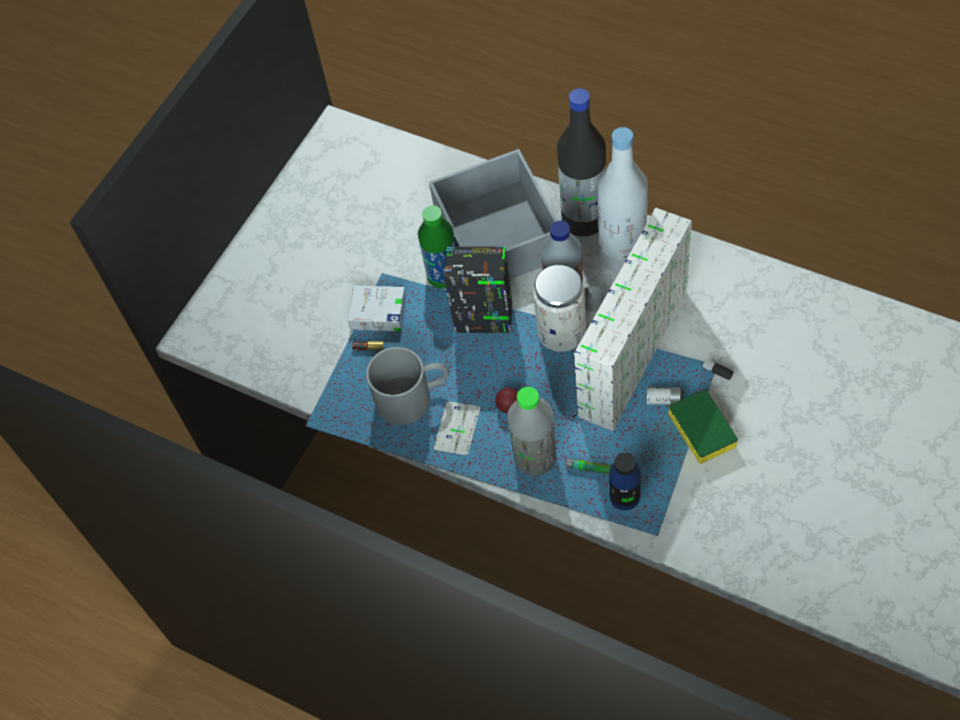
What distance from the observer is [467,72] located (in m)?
3.477

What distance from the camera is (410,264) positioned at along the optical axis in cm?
230.2

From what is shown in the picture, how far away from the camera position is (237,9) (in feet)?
7.071

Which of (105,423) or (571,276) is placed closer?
(105,423)

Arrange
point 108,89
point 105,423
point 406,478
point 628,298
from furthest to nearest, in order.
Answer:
1. point 108,89
2. point 406,478
3. point 628,298
4. point 105,423

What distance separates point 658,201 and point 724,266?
0.998 meters

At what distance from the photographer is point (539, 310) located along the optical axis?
6.907 ft

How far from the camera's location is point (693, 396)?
2093mm

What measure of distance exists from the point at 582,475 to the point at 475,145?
57.68 inches

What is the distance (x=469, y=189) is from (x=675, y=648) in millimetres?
985

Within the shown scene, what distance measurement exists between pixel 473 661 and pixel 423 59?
2078 millimetres

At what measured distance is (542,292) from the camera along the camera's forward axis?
208.0cm

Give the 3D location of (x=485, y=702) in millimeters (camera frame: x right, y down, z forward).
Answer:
(8, 477, 1933)

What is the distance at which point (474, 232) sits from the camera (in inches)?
91.34

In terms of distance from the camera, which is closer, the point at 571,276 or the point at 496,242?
the point at 571,276

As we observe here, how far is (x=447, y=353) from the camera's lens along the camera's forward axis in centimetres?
220.3

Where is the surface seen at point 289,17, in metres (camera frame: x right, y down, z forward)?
(-0.312, -0.560, 2.271)
